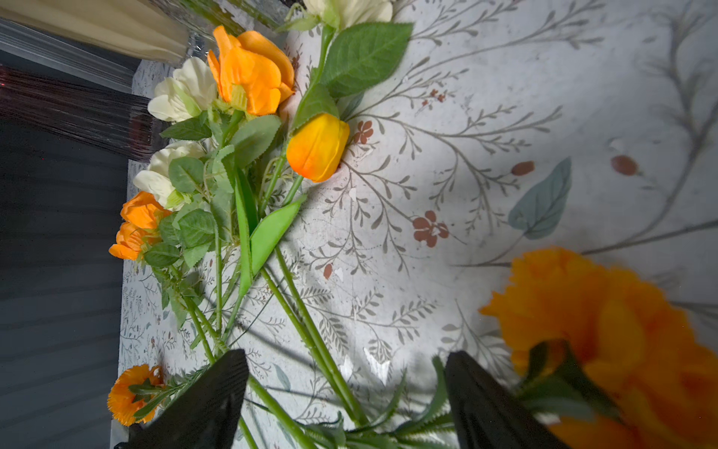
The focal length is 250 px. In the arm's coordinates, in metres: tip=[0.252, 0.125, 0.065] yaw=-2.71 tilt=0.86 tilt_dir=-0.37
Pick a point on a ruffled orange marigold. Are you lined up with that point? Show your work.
Ruffled orange marigold: pixel (120, 398)
Where the gripper would land if lowered straight down: (416, 327)
Gap right in the picture ≈ -0.398 m
Gap up in the picture ≈ -0.144 m
Picture right, in the arm's axes = (cos(yaw), sin(yaw)) = (cos(-2.71), sin(-2.71)) = (-0.908, -0.418)
Picture up, in the arm's axes = (-sin(yaw), cos(yaw)) = (0.418, -0.908)
Move = gap right × picture right + gap up × picture up = -0.398 × (-0.908, -0.418) + (-0.144) × (0.418, -0.908) = (0.301, 0.297) m
Goal = tip + move = (0.252, 0.125) + (0.301, 0.297) = (0.553, 0.422) m
Length of the move = √(0.301² + 0.297²) = 0.423 m
Lined up (within 0.02 m)? 0.423 ≥ 0.02, so no
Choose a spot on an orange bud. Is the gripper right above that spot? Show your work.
Orange bud: pixel (315, 148)
Where the gripper would land if lowered straight down: (416, 327)
Gap right in the picture ≈ -0.049 m
Gap up in the picture ≈ 0.099 m
Picture right, in the arm's axes = (cos(yaw), sin(yaw)) = (cos(-2.71), sin(-2.71)) = (-0.908, -0.418)
Picture up, in the arm's axes = (-sin(yaw), cos(yaw)) = (0.418, -0.908)
Move = gap right × picture right + gap up × picture up = -0.049 × (-0.908, -0.418) + 0.099 × (0.418, -0.908) = (0.086, -0.069) m
Goal = tip + move = (0.252, 0.125) + (0.086, -0.069) = (0.338, 0.056) m
Length of the move = √(0.086² + (-0.069)²) = 0.110 m
Lined up (within 0.02 m)? 0.110 ≥ 0.02, so no
